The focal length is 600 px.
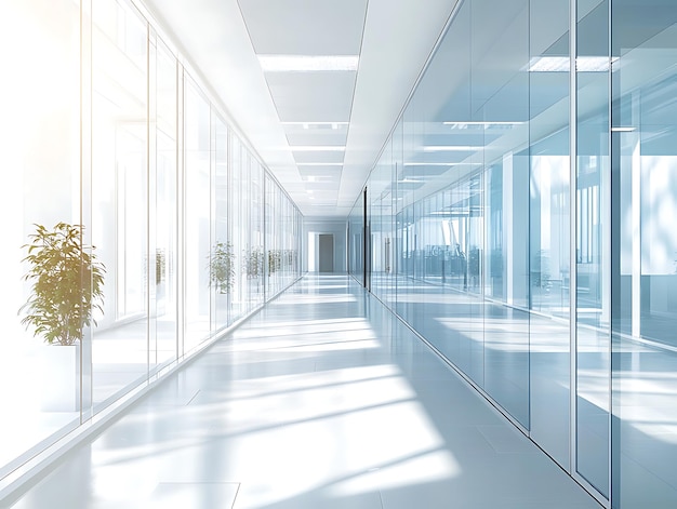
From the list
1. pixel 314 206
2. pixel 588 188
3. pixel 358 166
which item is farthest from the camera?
pixel 314 206

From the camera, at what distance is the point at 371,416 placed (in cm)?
487

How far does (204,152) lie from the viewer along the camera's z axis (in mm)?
9320

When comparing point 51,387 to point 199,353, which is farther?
point 199,353

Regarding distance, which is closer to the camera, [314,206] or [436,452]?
[436,452]

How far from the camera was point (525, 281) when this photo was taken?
439 centimetres

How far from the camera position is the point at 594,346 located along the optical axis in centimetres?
323

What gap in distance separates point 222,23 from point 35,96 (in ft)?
8.35

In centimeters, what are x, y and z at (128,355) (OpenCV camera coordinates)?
(-256, 123, 731)

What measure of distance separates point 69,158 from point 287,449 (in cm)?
329

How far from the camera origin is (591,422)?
3.28m

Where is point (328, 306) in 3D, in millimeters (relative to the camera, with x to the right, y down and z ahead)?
(-260, 1316, 15219)

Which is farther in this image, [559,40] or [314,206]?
[314,206]

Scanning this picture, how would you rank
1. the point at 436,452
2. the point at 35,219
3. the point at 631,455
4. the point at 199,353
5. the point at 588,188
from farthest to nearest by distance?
the point at 199,353
the point at 35,219
the point at 436,452
the point at 588,188
the point at 631,455

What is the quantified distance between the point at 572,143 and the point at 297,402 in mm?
3192

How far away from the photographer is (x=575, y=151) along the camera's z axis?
3453 mm

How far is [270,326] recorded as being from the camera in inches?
436

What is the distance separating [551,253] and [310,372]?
354 cm

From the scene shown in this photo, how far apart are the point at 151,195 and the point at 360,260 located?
19468 millimetres

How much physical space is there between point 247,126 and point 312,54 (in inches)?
183

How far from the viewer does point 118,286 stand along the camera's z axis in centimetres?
898

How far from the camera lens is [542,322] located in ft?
13.1

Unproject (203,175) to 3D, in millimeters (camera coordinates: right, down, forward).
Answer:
(-2085, -1223, 9297)
